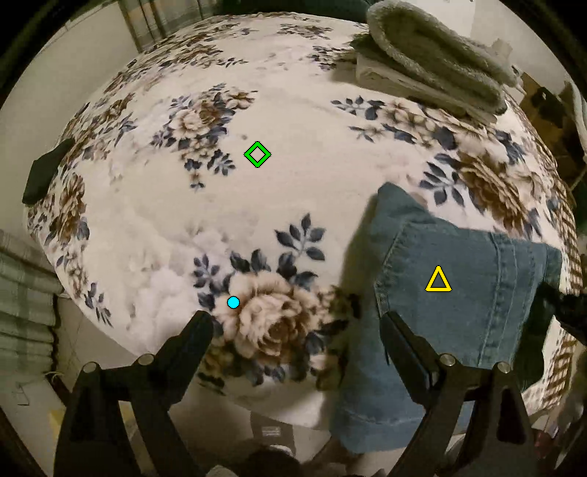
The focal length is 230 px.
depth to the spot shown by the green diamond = 27.0 cm
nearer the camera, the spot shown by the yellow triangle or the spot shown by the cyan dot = the spot shown by the yellow triangle
